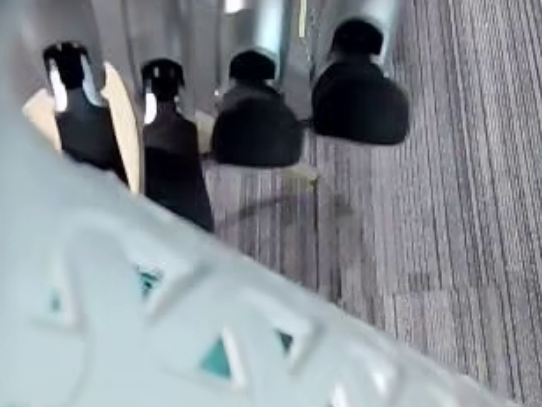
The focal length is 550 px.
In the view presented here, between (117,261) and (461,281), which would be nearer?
(117,261)

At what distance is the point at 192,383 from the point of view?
0.080 m

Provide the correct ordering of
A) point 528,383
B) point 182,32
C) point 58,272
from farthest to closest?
point 528,383
point 182,32
point 58,272

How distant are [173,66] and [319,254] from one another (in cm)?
61.5

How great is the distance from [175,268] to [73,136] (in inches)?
2.86

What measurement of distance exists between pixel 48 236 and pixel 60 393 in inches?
0.76

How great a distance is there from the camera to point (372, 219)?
0.699 metres

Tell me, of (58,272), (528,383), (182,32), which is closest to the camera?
(58,272)

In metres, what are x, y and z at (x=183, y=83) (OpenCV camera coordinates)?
(-0.023, -0.032, 0.145)

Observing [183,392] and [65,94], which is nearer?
[183,392]

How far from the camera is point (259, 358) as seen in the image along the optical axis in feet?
0.292

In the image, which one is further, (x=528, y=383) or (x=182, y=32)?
(x=528, y=383)

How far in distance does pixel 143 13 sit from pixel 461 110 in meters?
0.596

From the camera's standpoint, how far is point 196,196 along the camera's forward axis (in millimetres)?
150

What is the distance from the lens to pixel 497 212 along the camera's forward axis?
60.9cm

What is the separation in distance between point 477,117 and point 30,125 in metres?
0.629

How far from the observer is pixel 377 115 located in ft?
0.415

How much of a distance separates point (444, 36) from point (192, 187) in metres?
0.624

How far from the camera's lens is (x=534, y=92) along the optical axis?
613mm

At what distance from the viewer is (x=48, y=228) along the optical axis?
68mm

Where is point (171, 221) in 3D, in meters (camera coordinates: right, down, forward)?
(-0.015, 0.003, 0.084)

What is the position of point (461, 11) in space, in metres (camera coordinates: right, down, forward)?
(0.229, -0.231, 0.685)

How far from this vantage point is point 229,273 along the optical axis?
0.089m
